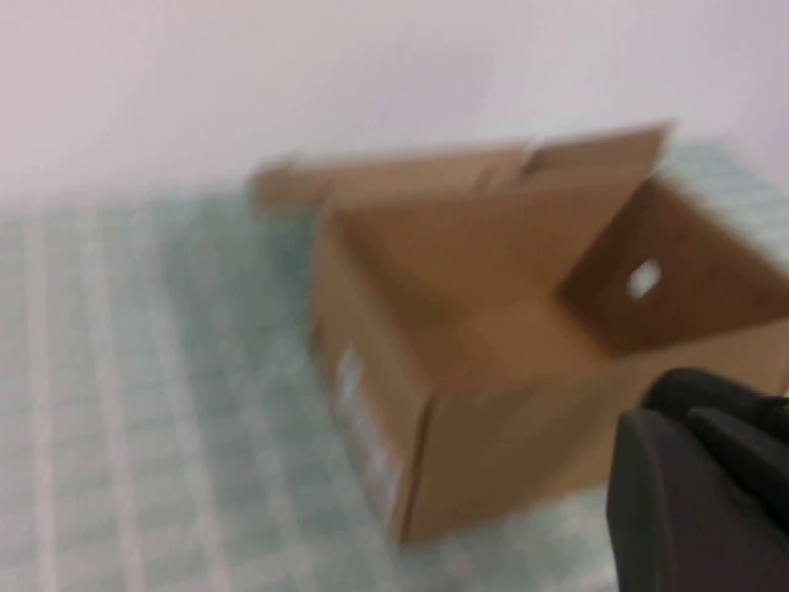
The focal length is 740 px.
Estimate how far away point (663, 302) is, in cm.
65.7
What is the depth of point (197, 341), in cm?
60.6
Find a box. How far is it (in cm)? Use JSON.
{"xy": [493, 418], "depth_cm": 42.9}
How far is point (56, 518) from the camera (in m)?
0.471
